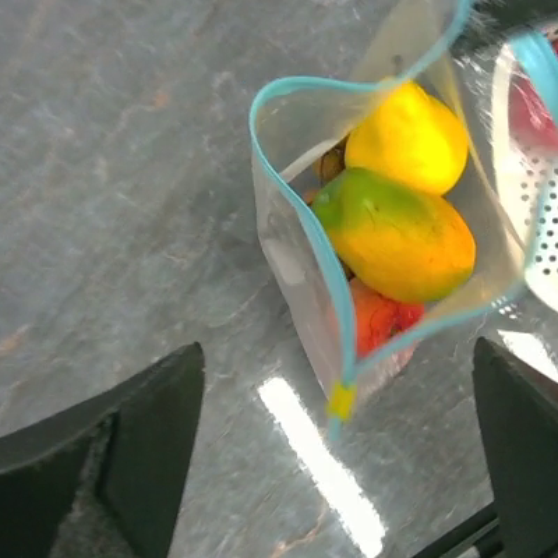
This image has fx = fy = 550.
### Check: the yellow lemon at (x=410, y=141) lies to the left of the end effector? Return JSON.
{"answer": false}

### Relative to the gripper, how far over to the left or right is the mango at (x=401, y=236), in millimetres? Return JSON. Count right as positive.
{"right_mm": 32}

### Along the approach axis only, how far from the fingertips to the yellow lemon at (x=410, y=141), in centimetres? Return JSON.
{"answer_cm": 18.3}

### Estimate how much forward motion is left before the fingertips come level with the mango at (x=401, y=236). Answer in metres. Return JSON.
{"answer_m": 0.121}

